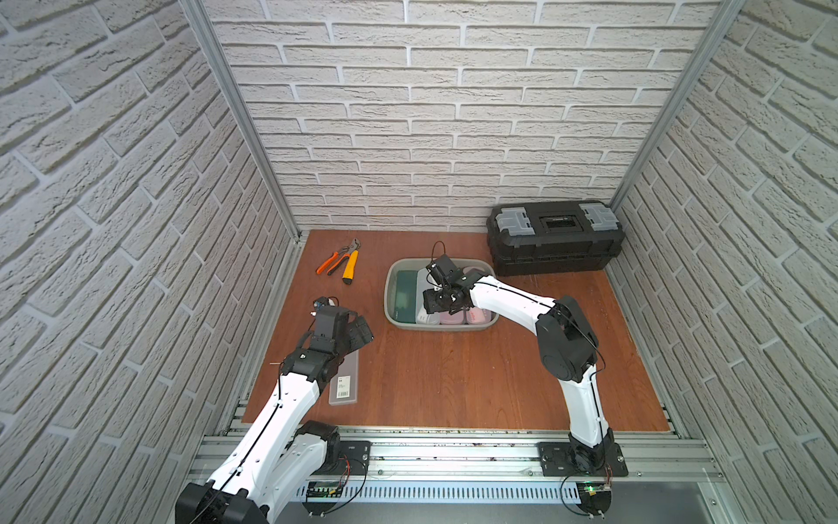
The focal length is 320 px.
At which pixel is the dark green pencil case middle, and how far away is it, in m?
(406, 305), 1.002 m
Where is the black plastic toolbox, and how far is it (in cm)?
(553, 238), 99.9 cm
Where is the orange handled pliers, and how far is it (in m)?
(331, 263), 1.126 m
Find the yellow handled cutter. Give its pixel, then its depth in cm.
(348, 277), 109.0 cm
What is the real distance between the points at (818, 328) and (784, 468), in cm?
28.6
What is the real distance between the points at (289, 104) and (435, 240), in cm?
64.2
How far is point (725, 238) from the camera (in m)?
0.719
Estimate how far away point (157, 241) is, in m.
0.630
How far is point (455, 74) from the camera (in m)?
0.827
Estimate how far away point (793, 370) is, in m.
0.588
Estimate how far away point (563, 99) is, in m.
0.880
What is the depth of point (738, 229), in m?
0.688
